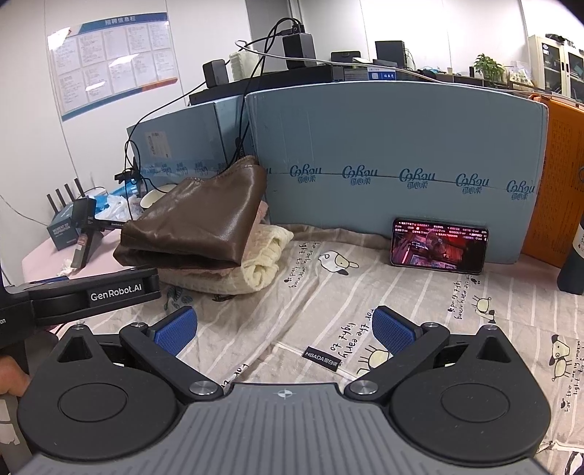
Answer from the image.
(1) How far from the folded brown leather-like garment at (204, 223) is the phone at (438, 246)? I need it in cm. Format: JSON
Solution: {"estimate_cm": 34.1}
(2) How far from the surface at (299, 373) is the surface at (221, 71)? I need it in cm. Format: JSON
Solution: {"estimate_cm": 60.3}
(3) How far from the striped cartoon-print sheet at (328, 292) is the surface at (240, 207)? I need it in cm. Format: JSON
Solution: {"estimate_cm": 16.6}
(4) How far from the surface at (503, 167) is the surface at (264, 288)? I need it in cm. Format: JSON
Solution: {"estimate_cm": 39.7}
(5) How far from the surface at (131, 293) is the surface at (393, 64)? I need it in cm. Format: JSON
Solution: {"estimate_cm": 293.0}
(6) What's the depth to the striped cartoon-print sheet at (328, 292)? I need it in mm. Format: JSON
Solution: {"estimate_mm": 368}
